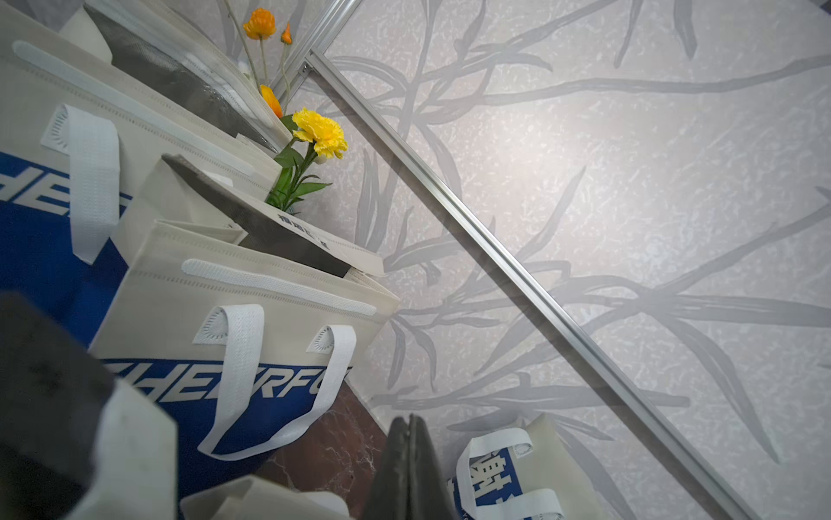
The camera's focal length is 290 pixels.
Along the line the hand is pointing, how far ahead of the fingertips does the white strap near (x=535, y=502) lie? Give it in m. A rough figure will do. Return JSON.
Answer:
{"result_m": 0.14}
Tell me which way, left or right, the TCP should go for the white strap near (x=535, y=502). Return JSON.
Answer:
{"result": "right"}
